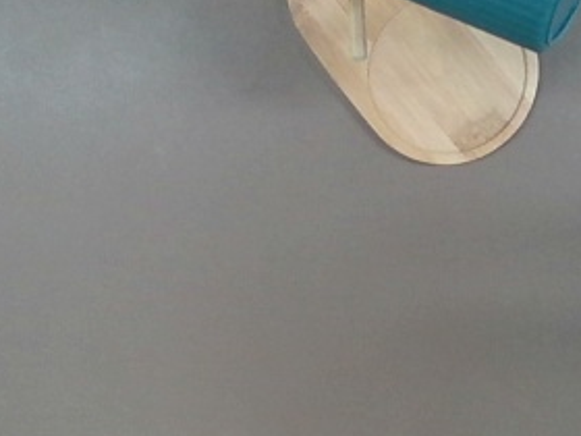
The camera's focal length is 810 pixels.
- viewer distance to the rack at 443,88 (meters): 0.61
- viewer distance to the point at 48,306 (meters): 0.65
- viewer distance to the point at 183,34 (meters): 0.62
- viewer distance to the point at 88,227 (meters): 0.64
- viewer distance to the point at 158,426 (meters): 0.66
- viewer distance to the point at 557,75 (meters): 0.62
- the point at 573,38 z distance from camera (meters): 0.61
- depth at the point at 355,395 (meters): 0.65
